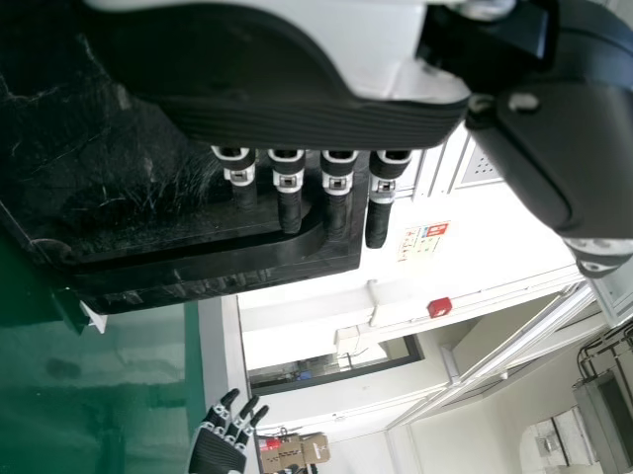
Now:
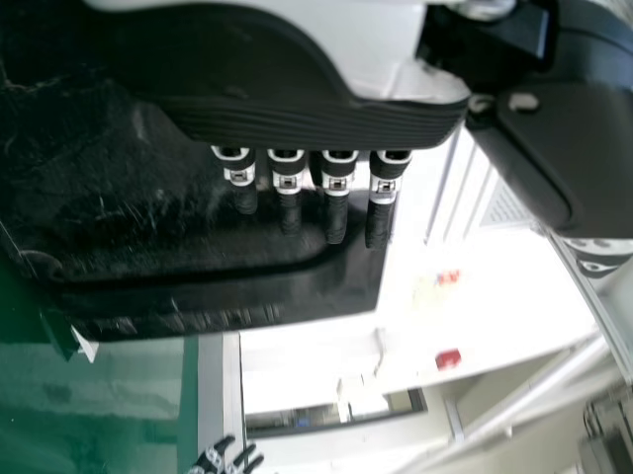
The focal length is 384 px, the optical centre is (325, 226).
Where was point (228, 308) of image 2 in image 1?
[225, 274]
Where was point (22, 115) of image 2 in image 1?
[25, 122]
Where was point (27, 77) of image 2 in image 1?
[28, 88]
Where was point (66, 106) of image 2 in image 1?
[65, 110]
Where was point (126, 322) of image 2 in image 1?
[132, 293]
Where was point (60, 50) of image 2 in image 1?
[55, 63]
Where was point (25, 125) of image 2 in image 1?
[28, 131]
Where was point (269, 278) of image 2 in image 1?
[259, 246]
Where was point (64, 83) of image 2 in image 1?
[62, 91]
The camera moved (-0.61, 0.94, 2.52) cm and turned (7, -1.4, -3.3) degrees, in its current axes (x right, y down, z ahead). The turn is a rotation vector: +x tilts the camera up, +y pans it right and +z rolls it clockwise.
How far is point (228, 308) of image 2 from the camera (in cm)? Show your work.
In image 1: (225, 274)
Lens distortion: small
Corrected for the turn = (225, 274) rotated by (-7, 1.4, 3.3) degrees = (229, 316)
Parallax in y = 316 - 308 = 8 px, too small to triangulate
Depth ≈ 20.5 cm
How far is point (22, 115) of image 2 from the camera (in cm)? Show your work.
In image 1: (25, 122)
Lens distortion: too large to triangulate
Depth ≈ 14.2 cm
